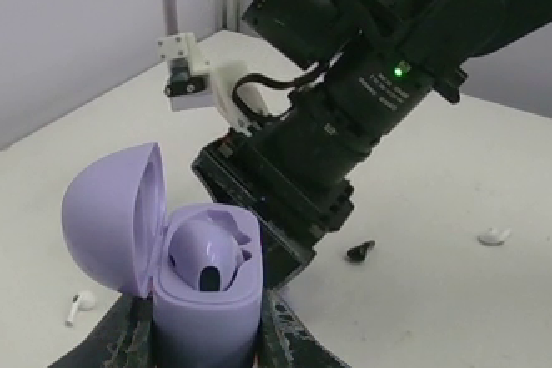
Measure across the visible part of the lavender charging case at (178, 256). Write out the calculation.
True size ≈ 4.8 cm
Edge pixels: (105, 157), (253, 357)
Size in pixels = √((253 - 105)² + (357 - 157)²) = 249 px
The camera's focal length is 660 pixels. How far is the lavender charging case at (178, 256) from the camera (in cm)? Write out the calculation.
Depth = focal length × true size / size in pixels = 660 × 4.8 / 249 = 12.7 cm
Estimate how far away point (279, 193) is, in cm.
42.5
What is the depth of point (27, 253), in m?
0.573
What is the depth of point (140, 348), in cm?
10.8
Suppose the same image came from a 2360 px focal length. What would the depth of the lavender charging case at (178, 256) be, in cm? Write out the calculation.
Depth = focal length × true size / size in pixels = 2360 × 4.8 / 249 = 45.5 cm
